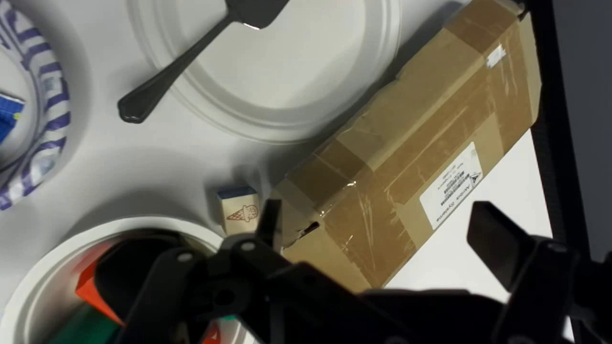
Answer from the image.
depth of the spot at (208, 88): 28 centimeters
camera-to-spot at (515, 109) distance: 33 centimeters
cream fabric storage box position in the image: Not found
